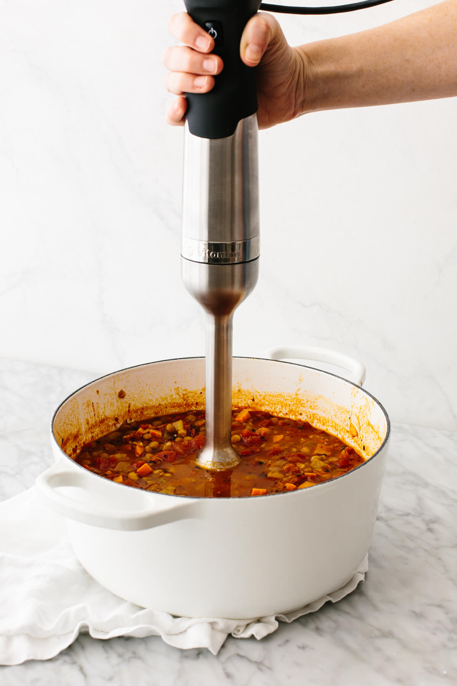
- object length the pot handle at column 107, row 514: 11.4 cm
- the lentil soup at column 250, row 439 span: 26.2 cm
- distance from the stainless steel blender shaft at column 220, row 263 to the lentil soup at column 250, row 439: 24.9 cm
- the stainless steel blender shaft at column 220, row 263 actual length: 26.3 cm
